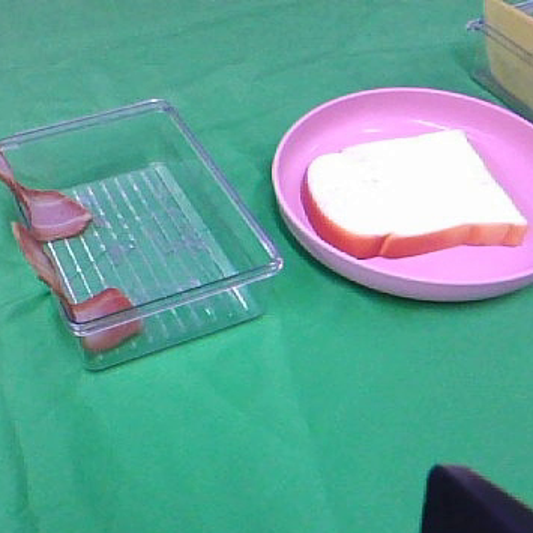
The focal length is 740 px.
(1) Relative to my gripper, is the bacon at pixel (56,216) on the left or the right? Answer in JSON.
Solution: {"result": "left"}
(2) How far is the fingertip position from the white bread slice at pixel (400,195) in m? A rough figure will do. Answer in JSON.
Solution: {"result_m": 0.43}
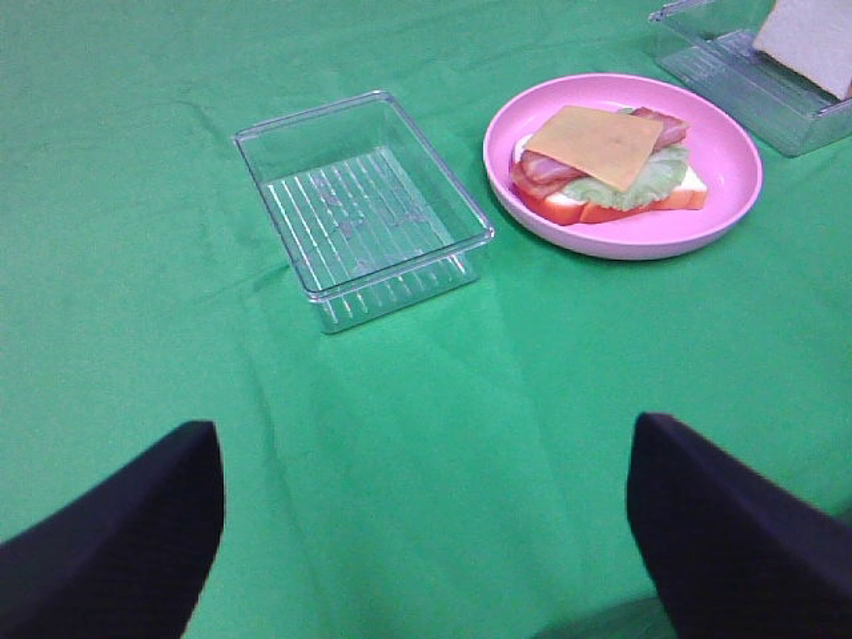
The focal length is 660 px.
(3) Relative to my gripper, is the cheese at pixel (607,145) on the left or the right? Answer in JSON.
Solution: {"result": "right"}
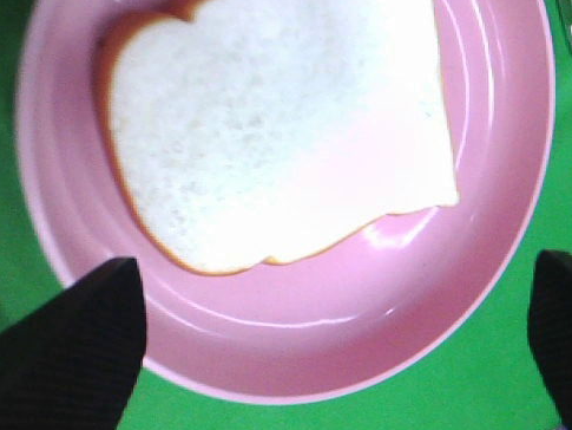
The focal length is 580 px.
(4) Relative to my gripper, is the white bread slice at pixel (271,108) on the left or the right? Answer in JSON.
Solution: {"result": "left"}
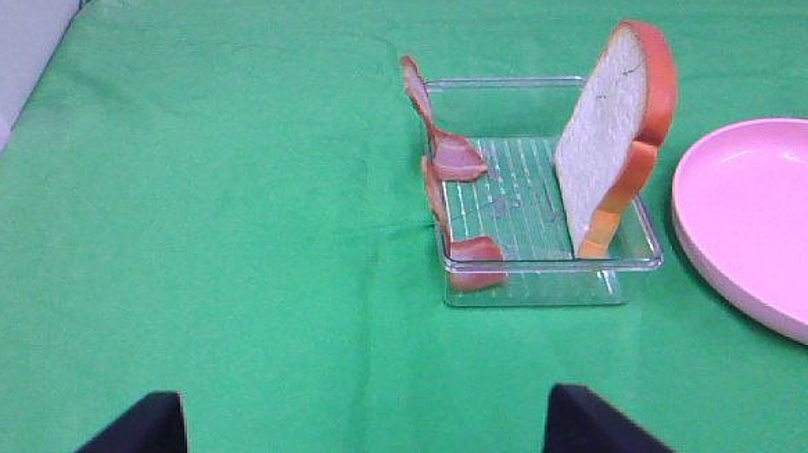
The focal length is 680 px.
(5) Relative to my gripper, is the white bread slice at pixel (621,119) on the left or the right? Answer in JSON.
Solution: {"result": "right"}
